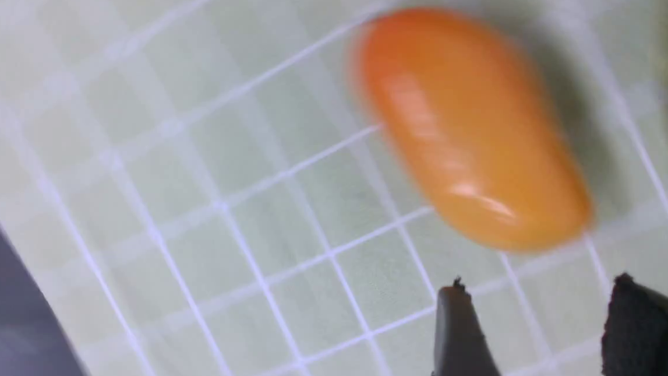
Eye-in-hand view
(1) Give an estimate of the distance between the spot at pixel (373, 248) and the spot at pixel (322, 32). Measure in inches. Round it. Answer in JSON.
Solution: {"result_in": 4}
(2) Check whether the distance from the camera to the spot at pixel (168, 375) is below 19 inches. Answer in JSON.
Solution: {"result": true}
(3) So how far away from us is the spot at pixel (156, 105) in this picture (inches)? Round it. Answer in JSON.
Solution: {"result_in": 11}
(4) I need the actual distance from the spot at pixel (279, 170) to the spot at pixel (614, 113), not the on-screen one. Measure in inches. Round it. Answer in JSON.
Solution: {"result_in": 6}
